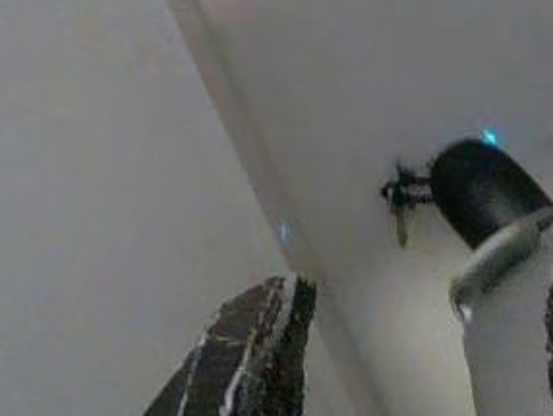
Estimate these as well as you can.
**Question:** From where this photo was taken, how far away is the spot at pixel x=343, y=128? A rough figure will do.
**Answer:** 681 mm.

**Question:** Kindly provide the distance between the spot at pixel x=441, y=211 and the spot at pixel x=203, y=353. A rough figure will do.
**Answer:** 590 mm.

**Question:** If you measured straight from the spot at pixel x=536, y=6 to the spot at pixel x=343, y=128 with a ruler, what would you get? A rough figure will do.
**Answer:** 191 mm.

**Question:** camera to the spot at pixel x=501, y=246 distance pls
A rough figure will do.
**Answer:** 292 mm.

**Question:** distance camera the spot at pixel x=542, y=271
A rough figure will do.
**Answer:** 272 mm.

